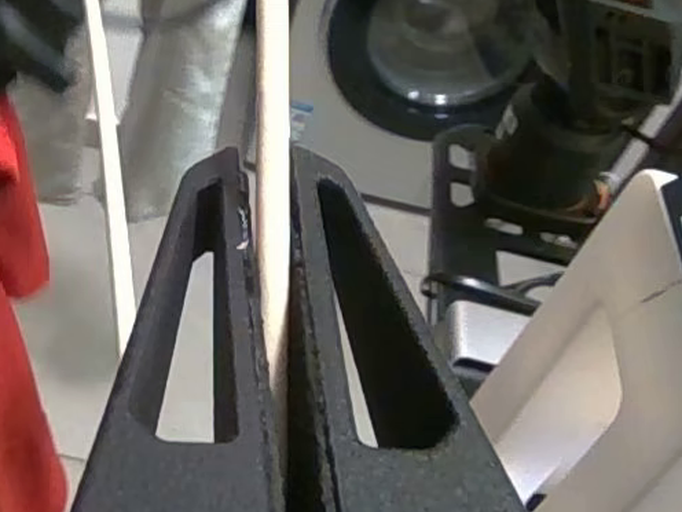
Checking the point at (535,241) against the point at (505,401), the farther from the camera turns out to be the point at (535,241).
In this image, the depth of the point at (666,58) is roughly 61 centimetres.
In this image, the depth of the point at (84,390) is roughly 152 centimetres.
